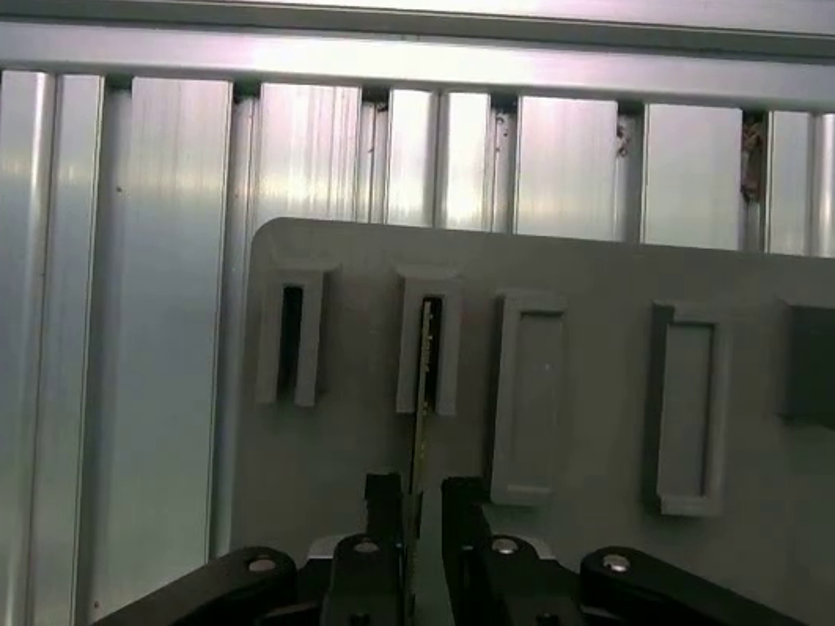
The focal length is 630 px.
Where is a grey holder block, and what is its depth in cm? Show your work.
Location: (691, 335)
Edge pixels: (680, 514), (694, 305)
Span in the image = sqrt((694 - 680)^2 + (514 - 305)^2) = 209 px
Physical span: about 5.8 cm
Depth = focal length * physical span / span in the image = 630 * 5.8 / 209 = 17.5 cm
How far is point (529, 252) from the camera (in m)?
0.184
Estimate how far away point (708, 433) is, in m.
0.173
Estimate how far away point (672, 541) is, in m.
0.182
